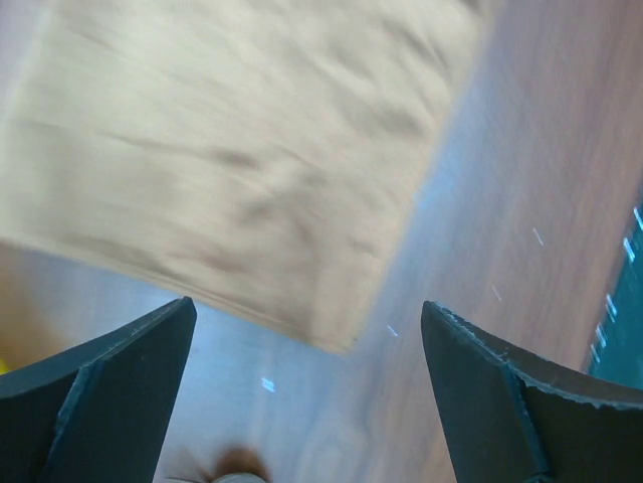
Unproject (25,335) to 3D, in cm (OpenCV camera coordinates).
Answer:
(-17.8, 5.3, 22.8)

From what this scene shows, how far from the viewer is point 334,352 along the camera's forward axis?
258 millimetres

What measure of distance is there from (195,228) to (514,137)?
0.216 meters

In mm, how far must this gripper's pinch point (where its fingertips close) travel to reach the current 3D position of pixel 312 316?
107

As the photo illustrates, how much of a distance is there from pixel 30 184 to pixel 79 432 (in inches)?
7.77

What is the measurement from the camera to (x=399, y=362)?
10.48 inches

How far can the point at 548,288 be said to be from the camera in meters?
0.278

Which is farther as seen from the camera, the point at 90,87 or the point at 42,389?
the point at 90,87

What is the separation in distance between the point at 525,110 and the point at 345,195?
13.6 cm

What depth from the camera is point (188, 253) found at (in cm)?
23.6

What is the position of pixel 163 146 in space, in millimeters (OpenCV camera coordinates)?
(-96, -57, 228)

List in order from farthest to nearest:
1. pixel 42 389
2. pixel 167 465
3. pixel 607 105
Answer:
pixel 607 105 → pixel 167 465 → pixel 42 389

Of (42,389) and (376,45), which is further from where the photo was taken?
(376,45)

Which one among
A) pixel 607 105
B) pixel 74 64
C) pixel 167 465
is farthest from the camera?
pixel 607 105

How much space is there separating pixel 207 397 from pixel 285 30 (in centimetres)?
23.1

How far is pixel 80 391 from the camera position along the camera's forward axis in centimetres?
7.9

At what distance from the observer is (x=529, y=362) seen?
0.289ft

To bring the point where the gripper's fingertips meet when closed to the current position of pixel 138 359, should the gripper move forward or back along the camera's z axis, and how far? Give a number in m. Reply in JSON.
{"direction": "back", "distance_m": 0.045}

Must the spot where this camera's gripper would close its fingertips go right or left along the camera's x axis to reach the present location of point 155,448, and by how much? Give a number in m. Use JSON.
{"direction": "left", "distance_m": 0.043}

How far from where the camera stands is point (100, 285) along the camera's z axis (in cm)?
23.1

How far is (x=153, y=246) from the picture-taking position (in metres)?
0.233

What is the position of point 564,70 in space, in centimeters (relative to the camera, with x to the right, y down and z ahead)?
(16.0, -11.7, 26.2)

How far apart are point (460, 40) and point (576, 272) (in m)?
0.180

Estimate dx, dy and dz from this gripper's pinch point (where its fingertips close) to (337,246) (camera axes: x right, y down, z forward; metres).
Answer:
(0.014, -0.024, 0.102)

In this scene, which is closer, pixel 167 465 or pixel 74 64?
pixel 74 64

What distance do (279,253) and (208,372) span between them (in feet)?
0.290

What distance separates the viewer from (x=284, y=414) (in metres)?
0.258
